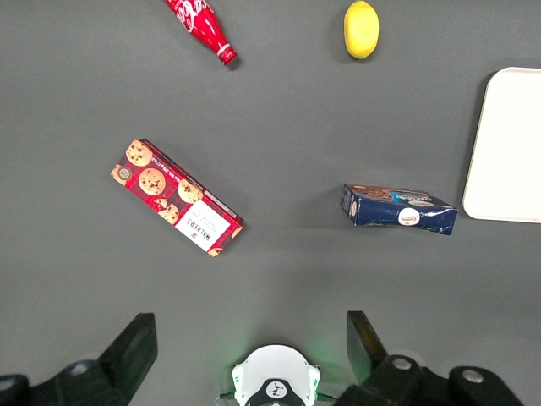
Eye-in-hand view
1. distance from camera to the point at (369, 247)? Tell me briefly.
Around 55.1 cm.
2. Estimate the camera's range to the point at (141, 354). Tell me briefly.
Somewhere near 13.2 cm.
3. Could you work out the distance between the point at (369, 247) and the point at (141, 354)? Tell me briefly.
Around 47.2 cm, point to point.
